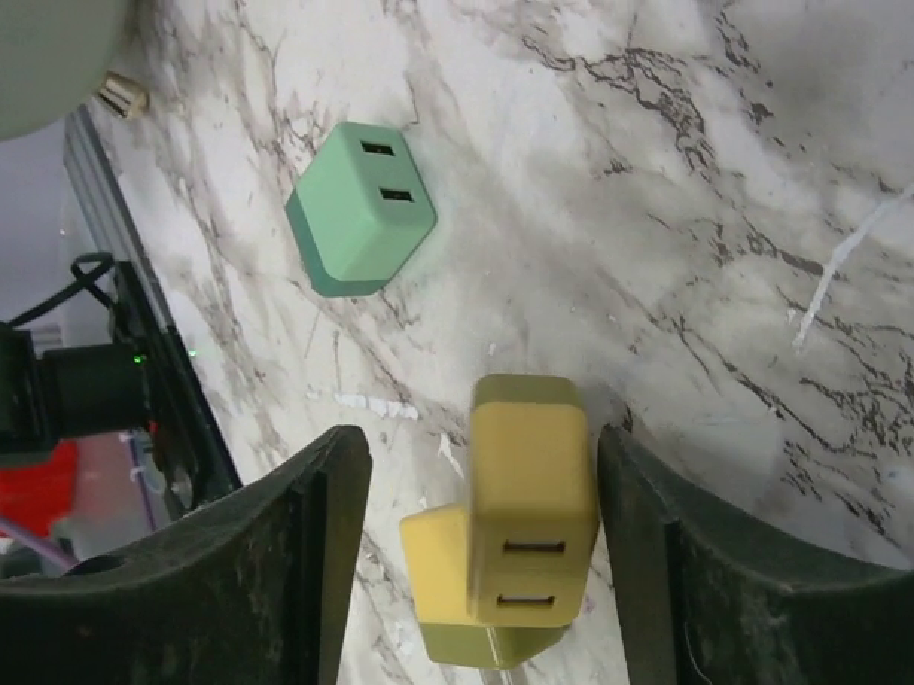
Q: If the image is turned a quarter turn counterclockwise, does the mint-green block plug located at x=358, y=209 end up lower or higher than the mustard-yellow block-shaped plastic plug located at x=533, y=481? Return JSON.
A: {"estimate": "lower"}
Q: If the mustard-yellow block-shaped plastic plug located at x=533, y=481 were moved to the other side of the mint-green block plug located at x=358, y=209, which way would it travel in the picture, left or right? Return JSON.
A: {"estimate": "left"}
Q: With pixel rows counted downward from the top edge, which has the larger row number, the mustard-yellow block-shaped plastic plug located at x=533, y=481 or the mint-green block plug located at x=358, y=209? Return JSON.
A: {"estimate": "the mustard-yellow block-shaped plastic plug"}
